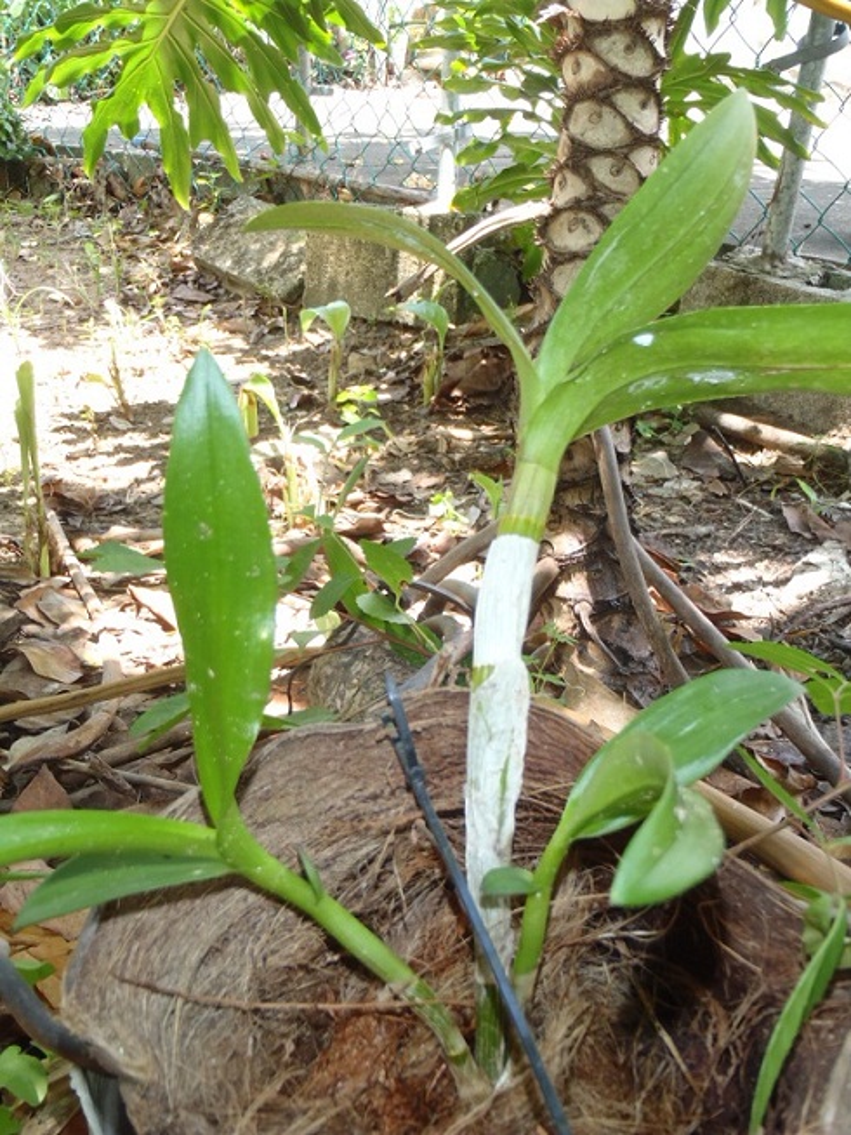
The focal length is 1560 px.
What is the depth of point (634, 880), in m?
1.09
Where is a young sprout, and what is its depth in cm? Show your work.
Location: (337, 331)
Endpoints: (329, 305), (332, 404)
Apparent size = √((332 − 329)² + (404 − 305)²) = 99 px
Physical size ≈ 15.6 cm
Distance from the camera = focal length × physical size ÷ apparent size = 1560 × 15.6 ÷ 99 = 245.8 cm
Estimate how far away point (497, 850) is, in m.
1.26
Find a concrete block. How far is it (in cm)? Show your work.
Location: (374, 268)
Endpoints: (304, 282), (469, 223)
Apparent size = √((469 − 304)² + (282 − 223)²) = 175 px
Physical size ≈ 34.5 cm
Distance from the camera = focal length × physical size ÷ apparent size = 1560 × 34.5 ÷ 175 = 307.5 cm
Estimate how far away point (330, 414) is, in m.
2.71
